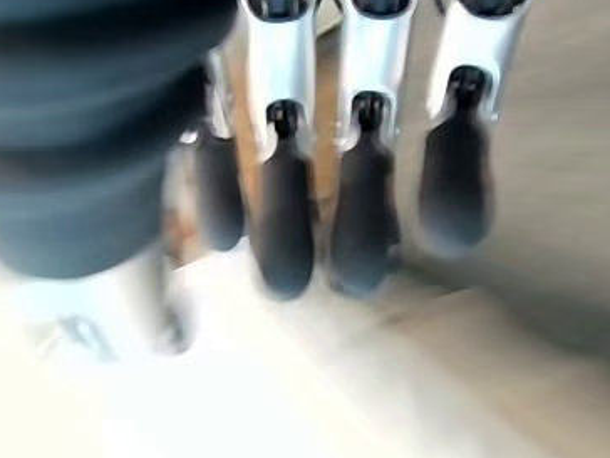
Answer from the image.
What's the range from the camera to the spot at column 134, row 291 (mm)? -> The spot at column 134, row 291 sits about 157 millimeters away.
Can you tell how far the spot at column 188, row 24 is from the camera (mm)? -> I'd say 73 millimeters.
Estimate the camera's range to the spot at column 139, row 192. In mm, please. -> 102 millimeters or so.
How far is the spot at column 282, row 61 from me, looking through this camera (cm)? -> It's roughly 12.9 centimeters from the lens.
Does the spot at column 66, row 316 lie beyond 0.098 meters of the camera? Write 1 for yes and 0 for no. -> 1
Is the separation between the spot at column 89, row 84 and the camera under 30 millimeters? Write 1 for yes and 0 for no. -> 0
